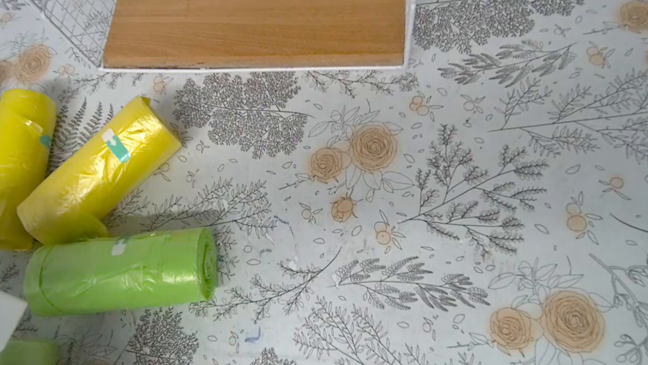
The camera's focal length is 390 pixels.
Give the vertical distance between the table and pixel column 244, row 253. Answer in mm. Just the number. 0
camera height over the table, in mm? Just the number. 312
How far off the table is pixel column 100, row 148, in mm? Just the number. 49
